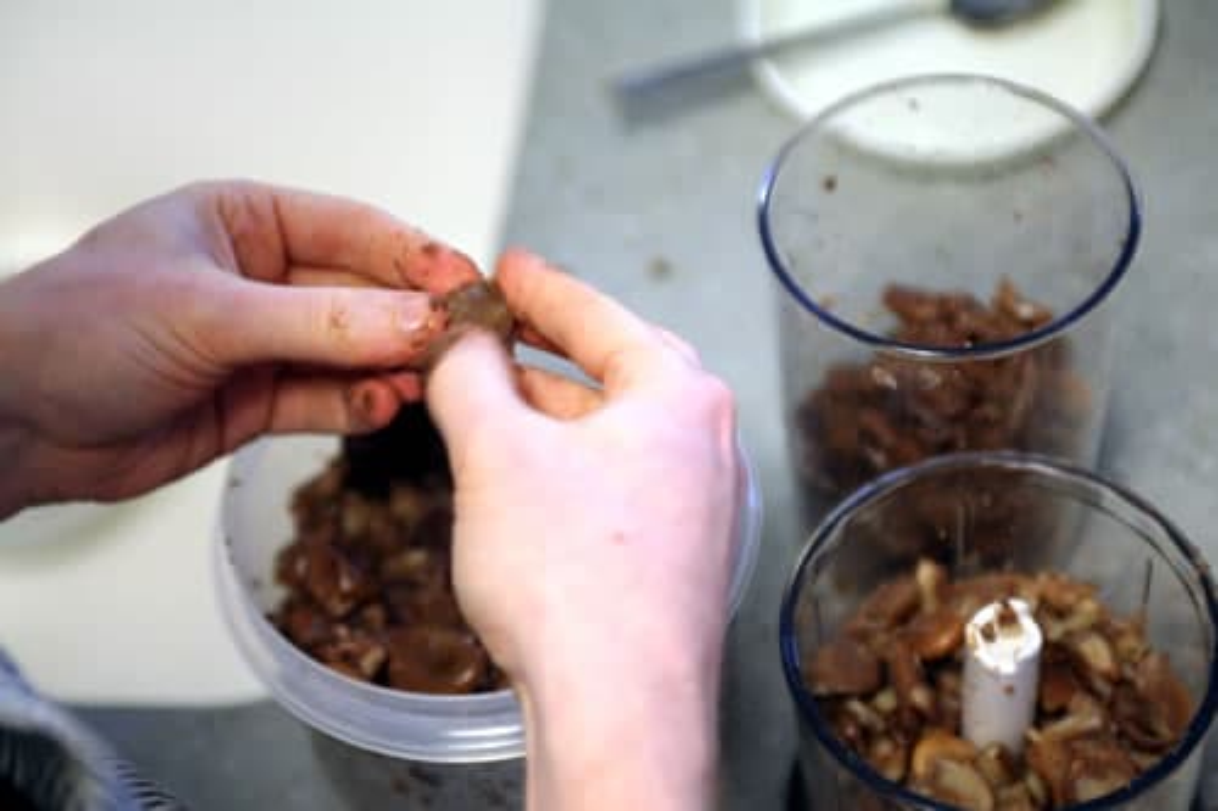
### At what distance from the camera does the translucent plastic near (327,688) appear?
approx. 66.5 centimetres

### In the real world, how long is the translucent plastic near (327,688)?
approx. 14.5 centimetres

